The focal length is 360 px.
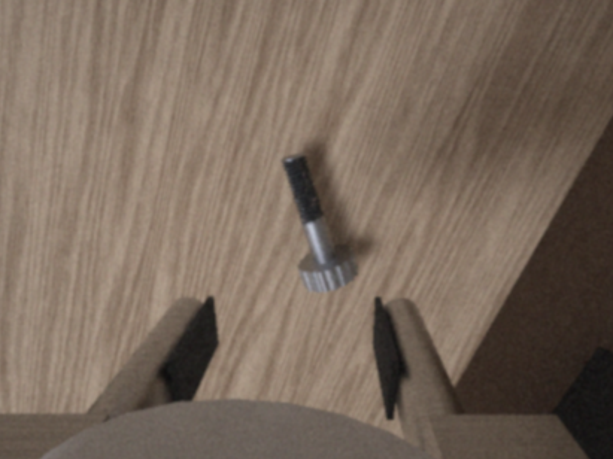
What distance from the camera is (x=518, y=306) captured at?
1245 mm

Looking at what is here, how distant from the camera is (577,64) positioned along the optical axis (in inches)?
8.21

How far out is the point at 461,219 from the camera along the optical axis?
244mm

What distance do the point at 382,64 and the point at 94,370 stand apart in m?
0.307

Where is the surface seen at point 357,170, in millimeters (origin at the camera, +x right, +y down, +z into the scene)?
(34, -39, 234)

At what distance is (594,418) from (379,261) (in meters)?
1.532

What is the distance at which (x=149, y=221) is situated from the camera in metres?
0.249

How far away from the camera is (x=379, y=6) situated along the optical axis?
202mm

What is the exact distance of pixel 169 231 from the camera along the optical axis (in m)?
0.251

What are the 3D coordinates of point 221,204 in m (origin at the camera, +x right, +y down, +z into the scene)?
(-0.056, -0.017, 0.244)

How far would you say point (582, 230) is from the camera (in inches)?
44.98

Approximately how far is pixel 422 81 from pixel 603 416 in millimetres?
1576

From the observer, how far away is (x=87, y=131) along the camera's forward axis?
23.0cm
